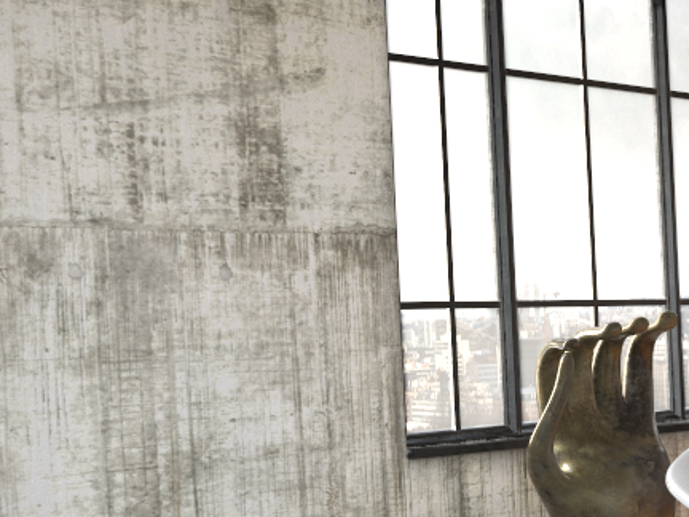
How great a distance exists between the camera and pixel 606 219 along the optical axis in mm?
6683

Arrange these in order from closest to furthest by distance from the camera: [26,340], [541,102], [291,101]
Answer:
[26,340], [291,101], [541,102]

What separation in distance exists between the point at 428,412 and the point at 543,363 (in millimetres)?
560

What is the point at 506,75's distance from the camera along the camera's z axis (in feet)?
20.9

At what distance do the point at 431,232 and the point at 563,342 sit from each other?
866 mm

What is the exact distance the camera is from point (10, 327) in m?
4.77

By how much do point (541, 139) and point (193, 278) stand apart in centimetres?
202

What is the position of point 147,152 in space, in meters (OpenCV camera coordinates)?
(-0.70, -0.37, 5.14)

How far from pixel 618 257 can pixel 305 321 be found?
192cm

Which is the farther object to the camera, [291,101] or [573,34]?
[573,34]

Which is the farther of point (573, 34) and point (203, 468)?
point (573, 34)

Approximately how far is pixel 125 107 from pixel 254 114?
54cm

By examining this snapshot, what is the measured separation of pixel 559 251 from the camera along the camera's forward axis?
647 centimetres

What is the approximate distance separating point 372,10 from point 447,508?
6.75 ft

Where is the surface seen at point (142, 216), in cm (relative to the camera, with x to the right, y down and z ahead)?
(-71, -15, 510)

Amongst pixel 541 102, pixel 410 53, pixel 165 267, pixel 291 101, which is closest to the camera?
pixel 165 267

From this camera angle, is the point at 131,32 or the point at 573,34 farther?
the point at 573,34

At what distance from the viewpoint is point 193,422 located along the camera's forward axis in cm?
514

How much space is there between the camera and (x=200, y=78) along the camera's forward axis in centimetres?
530

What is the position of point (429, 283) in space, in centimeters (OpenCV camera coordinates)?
(36, 11, 600)

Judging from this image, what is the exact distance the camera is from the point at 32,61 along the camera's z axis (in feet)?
16.1

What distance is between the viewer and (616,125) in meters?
6.78

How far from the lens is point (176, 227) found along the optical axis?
17.0 ft
